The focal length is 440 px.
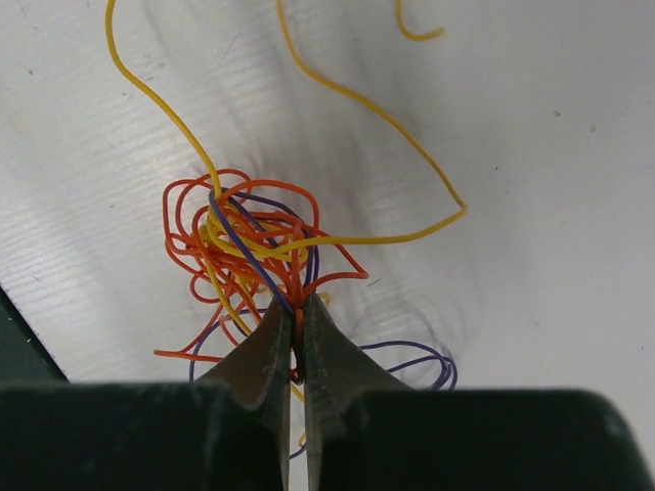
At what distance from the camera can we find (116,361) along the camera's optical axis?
0.729ft

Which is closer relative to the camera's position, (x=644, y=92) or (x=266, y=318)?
(x=266, y=318)

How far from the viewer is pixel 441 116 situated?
181 mm

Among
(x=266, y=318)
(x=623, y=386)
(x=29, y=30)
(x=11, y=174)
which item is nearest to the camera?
(x=266, y=318)

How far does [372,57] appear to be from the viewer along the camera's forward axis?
0.172 metres

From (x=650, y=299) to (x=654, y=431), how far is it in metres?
0.085

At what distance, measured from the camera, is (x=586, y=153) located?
0.622 feet

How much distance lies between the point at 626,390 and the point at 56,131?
305mm

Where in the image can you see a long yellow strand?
(380,116)

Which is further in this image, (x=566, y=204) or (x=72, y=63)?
(x=566, y=204)

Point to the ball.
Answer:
[239,240]

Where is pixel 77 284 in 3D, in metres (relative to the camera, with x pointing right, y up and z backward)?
(-0.122, -0.019, -0.204)

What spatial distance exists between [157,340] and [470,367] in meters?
0.162

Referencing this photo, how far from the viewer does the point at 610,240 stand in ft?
0.673

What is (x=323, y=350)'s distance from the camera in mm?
93

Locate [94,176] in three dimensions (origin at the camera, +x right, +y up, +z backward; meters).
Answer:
(-0.103, 0.030, -0.185)

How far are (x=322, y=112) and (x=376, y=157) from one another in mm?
29

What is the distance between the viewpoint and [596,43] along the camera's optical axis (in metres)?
0.174

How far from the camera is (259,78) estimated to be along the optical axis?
6.79 inches
